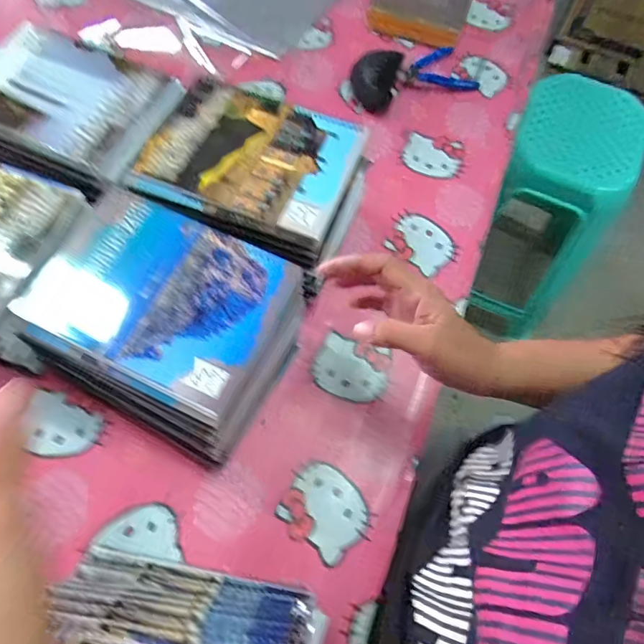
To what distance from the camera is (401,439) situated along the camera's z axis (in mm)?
474

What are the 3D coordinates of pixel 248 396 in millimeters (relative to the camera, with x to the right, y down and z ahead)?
(-60, 61, 384)

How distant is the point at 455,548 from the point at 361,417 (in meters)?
0.19

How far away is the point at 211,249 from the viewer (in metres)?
0.42

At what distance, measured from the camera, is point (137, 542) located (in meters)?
0.42

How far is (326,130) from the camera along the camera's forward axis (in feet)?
1.59

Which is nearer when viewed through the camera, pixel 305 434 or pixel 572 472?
pixel 572 472

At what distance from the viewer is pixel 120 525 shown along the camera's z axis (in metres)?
0.43

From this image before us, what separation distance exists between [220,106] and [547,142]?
82.1cm

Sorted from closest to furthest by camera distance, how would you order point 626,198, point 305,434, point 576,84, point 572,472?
point 572,472
point 305,434
point 576,84
point 626,198

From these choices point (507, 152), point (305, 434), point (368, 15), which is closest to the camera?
point (305, 434)

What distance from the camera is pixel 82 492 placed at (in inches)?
17.56

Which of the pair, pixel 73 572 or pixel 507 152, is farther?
pixel 507 152

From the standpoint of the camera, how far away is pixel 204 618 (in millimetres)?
349

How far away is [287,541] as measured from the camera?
432mm

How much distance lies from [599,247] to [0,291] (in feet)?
4.98

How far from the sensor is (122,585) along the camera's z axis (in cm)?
38.0

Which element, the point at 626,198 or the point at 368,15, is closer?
the point at 368,15

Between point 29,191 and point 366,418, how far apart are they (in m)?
0.39

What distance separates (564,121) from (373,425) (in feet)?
2.96

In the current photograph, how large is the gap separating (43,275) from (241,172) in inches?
7.86

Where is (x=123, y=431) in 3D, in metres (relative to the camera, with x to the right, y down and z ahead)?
(-0.198, 0.109, 0.469)

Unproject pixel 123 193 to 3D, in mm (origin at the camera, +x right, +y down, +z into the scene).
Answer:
(-191, -124, 451)
